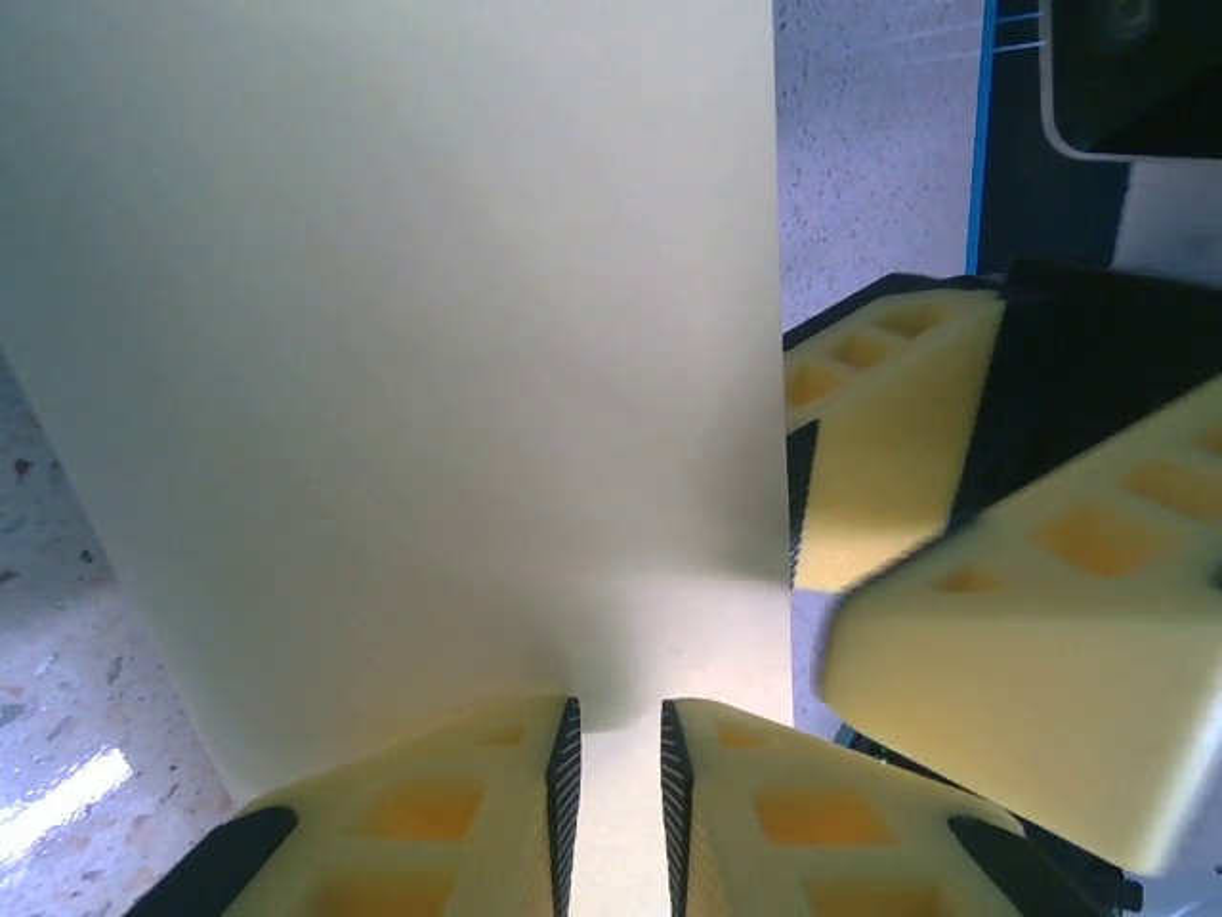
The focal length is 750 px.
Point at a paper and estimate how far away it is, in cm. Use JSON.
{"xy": [421, 344], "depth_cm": 8.3}
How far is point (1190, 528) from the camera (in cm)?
7.4
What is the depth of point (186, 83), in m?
0.069
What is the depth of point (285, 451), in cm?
8.5
